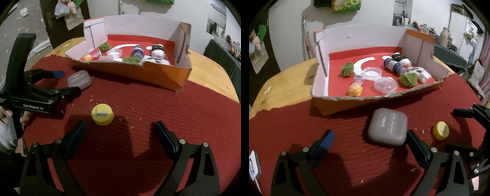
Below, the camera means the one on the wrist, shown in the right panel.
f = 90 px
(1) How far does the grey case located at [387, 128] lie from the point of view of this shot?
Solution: around 98 mm
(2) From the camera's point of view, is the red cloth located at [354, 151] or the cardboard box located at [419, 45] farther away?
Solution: the cardboard box
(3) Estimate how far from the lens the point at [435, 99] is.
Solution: around 155 mm
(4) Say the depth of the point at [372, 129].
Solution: around 99 mm
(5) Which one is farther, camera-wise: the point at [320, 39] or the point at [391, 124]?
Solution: the point at [320, 39]
